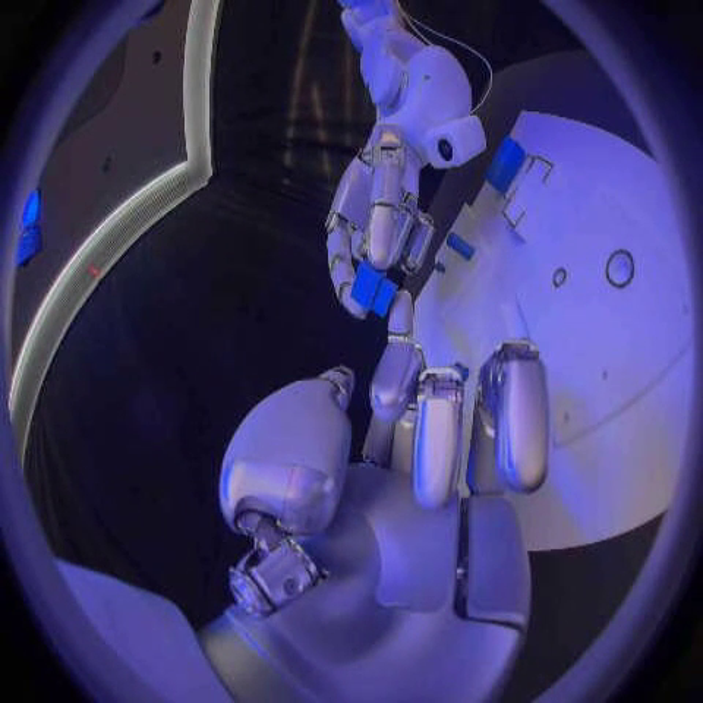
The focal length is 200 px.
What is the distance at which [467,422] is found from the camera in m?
0.163
